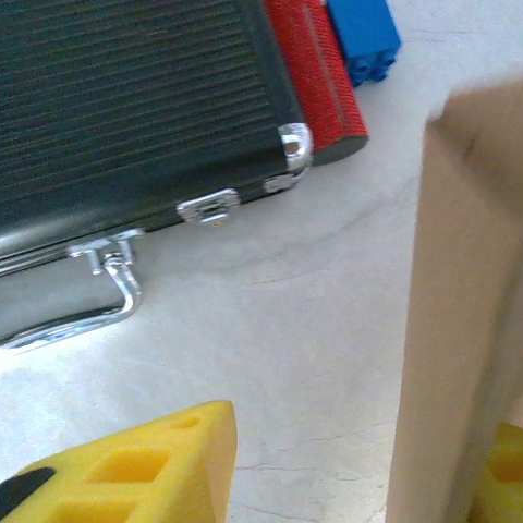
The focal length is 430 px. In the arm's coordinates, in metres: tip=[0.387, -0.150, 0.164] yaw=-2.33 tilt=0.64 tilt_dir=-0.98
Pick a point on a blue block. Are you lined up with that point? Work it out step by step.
Blue block: at (365, 38)
Going straight down, the gripper lands at: (279, 370)
Offset right in the picture ≈ 0.042 m
Offset up in the picture ≈ 0.175 m
Picture right, in the arm's axes = (cos(yaw), sin(yaw)) = (cos(-2.33), sin(-2.33)) = (-0.688, -0.725)
Picture up, in the arm's axes = (-sin(yaw), cos(yaw)) = (0.725, -0.688)
Move = offset right * picture right + offset up * picture up = 0.042 * (-0.688, -0.725) + 0.175 * (0.725, -0.688) = (0.098, -0.151) m
Target = tip + move = (0.387, -0.150) + (0.098, -0.151) = (0.485, -0.301) m
Length of the move = sqrt(0.098^2 + (-0.151)^2) = 0.180 m
Lined up (within 0.02 m)? 0.180 >= 0.02, so no
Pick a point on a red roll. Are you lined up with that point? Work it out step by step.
Red roll: at (321, 76)
Going straight down, the gripper lands at: (279, 370)
Offset right in the picture ≈ 0.017 m
Offset up in the picture ≈ 0.147 m
Picture right, in the arm's axes = (cos(yaw), sin(yaw)) = (cos(-2.33), sin(-2.33)) = (-0.688, -0.725)
Picture up, in the arm's axes = (-sin(yaw), cos(yaw)) = (0.725, -0.688)
Move = offset right * picture right + offset up * picture up = 0.017 * (-0.688, -0.725) + 0.147 * (0.725, -0.688) = (0.095, -0.113) m
Target = tip + move = (0.387, -0.150) + (0.095, -0.113) = (0.482, -0.263) m
Length of the move = sqrt(0.095^2 + (-0.113)^2) = 0.148 m
Lined up (within 0.02 m)? 0.148 >= 0.02, so no
